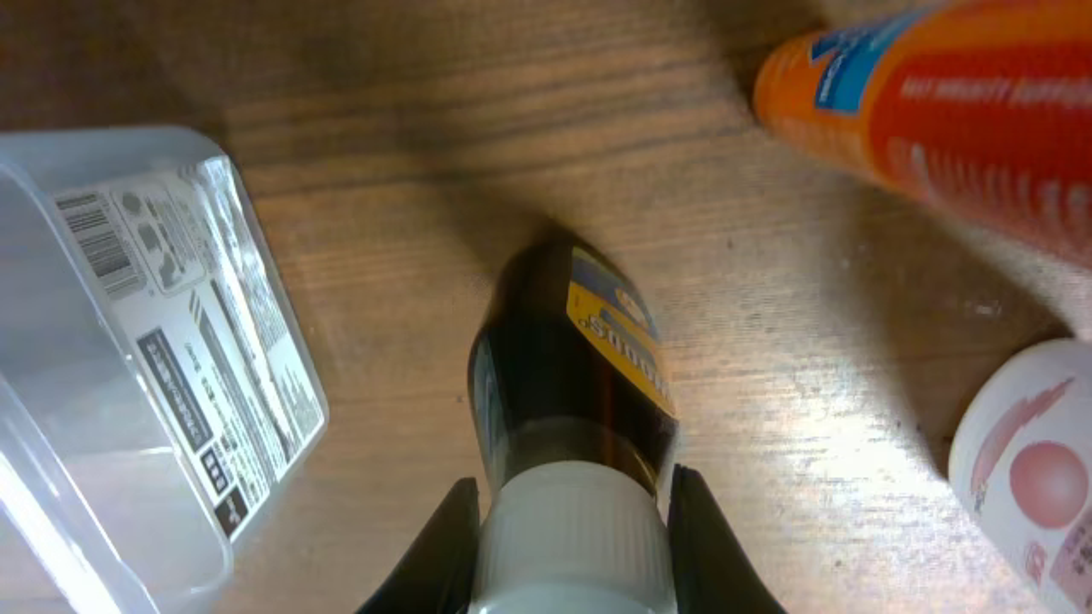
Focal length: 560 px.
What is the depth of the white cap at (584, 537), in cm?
7.3
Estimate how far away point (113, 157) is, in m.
0.12
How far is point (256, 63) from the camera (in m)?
0.16
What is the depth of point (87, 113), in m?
0.17
